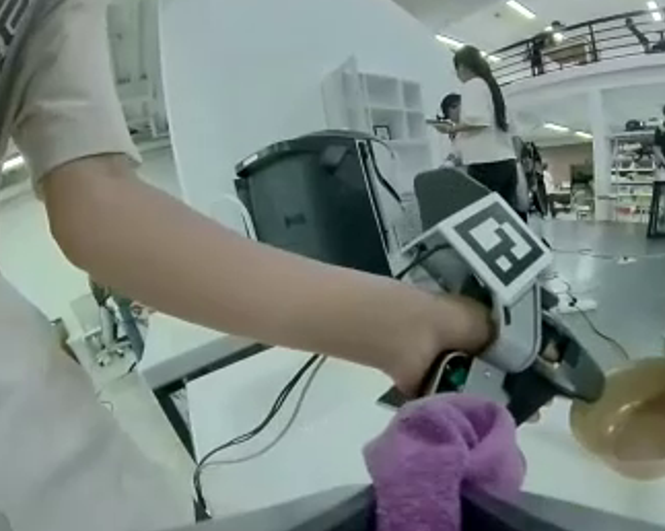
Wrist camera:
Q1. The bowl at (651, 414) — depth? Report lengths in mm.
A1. 142 millimeters

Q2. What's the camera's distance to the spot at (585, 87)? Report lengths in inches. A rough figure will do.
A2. 135 inches

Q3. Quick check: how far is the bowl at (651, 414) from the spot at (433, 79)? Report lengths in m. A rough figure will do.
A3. 3.52 meters

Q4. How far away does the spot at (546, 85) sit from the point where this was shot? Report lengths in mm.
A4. 3844 millimeters

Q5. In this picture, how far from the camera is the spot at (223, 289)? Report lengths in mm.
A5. 198 millimeters

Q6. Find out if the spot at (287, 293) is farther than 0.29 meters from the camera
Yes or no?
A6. No

